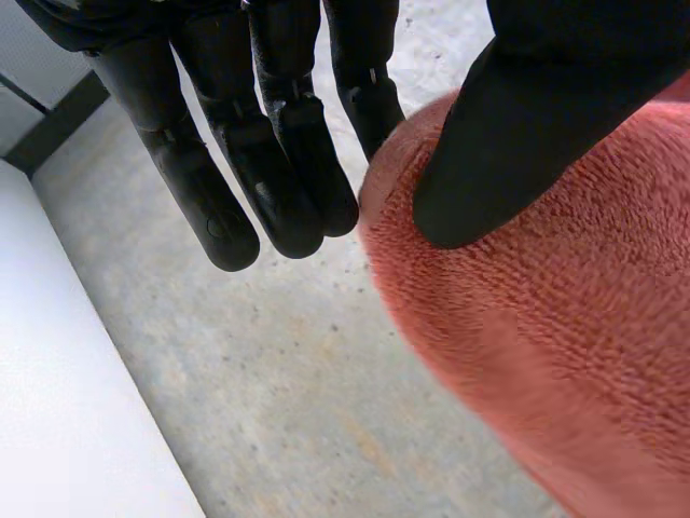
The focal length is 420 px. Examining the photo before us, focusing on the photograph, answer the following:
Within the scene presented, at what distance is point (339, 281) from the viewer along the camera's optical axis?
63.7cm

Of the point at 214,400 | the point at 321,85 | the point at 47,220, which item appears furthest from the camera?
the point at 47,220

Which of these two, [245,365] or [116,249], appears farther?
[116,249]

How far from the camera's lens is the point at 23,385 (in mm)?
504

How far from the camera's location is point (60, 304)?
723 mm

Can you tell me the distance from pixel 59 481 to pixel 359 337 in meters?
0.37

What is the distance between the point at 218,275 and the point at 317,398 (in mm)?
290

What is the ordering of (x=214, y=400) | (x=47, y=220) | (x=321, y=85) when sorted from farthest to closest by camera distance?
(x=47, y=220) → (x=321, y=85) → (x=214, y=400)

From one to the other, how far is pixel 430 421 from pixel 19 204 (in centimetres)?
99.9

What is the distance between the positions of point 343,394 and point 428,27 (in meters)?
0.69

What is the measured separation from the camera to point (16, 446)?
43.0 centimetres

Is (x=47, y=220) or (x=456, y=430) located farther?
(x=47, y=220)

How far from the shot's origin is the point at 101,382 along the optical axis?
2.057ft

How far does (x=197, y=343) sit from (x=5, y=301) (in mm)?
277

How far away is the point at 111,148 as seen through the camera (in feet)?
3.38

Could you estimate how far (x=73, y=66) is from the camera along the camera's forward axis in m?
1.10

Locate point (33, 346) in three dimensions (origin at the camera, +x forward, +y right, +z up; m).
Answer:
(0.575, -0.428, -0.116)

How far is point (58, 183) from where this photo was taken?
1055 millimetres

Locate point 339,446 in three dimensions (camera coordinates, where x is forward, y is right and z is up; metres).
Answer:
(0.535, -0.009, -0.233)

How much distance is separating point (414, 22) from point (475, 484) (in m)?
0.80

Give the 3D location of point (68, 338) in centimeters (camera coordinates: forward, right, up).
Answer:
(65.7, -43.5, -11.9)

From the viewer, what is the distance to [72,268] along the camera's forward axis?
2.892 feet

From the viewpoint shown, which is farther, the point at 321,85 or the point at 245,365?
the point at 321,85
